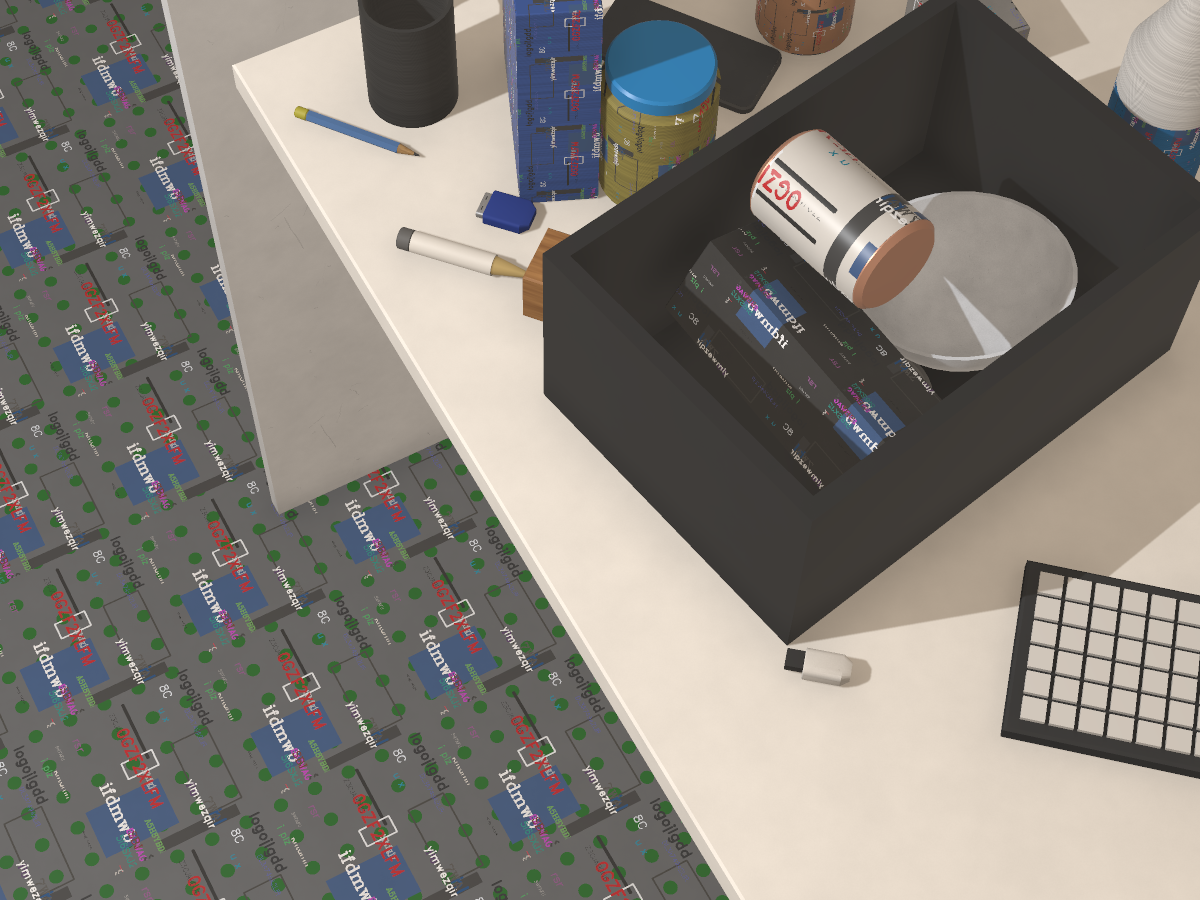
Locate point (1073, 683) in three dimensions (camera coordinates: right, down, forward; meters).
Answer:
(0.313, 0.154, 1.452)

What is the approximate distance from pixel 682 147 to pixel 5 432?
1.285 metres

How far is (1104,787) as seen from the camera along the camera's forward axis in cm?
143.2

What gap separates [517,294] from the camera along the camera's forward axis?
1628mm

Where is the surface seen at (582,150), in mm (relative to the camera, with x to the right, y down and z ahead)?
(-13, -221, 1624)

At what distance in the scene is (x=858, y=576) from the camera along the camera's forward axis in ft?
4.859

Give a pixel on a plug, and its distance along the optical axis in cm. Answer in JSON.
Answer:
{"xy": [506, 212], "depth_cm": 165.4}

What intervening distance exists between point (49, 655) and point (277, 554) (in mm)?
277

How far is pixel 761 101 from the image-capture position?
1.728m

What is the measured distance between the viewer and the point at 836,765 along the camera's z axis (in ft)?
4.714

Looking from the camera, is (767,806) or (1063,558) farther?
(1063,558)

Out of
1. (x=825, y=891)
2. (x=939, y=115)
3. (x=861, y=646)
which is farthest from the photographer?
(x=939, y=115)

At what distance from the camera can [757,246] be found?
4.921 feet

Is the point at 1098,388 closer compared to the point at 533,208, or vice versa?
the point at 1098,388

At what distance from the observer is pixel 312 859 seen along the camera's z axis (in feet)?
7.671

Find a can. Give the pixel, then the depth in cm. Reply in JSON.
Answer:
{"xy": [842, 218], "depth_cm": 144.0}

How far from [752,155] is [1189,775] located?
0.506 m

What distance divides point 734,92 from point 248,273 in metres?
0.643

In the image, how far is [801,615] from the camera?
57.30 inches
